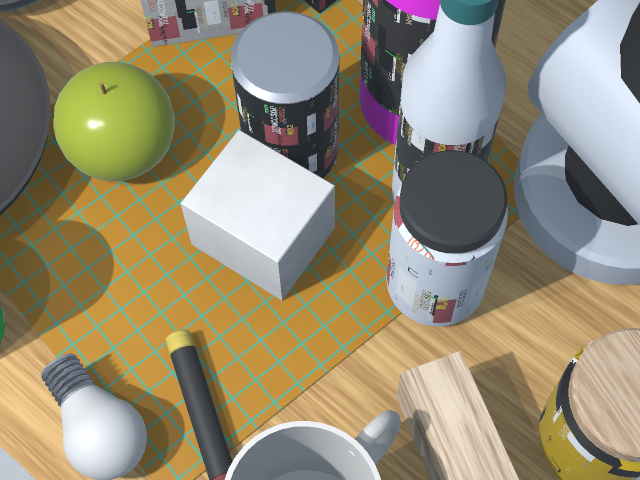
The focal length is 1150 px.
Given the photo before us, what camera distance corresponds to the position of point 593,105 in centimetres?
65.3

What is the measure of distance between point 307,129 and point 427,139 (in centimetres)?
8.3

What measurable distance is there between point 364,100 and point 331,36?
10.3 cm

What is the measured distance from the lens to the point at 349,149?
804 mm

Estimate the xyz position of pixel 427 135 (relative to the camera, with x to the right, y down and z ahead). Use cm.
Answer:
(6.3, -6.1, 67.2)

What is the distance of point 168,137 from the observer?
763 millimetres

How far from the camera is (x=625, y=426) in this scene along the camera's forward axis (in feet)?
2.025

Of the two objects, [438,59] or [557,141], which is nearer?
[438,59]

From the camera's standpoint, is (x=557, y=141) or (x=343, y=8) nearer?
(x=557, y=141)

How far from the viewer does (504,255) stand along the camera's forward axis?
0.771 m

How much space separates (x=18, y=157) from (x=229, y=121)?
0.148 m

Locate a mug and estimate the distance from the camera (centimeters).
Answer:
[315,451], 66.4 centimeters

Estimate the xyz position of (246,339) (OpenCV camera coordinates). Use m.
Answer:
(-0.048, 0.065, 0.746)

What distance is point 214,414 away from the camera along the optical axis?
0.712 m

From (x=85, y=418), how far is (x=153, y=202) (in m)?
0.174

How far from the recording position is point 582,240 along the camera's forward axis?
2.411ft

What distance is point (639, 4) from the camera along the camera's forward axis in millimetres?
637

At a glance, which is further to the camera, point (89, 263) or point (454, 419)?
point (89, 263)

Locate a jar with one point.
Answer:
[445, 236]
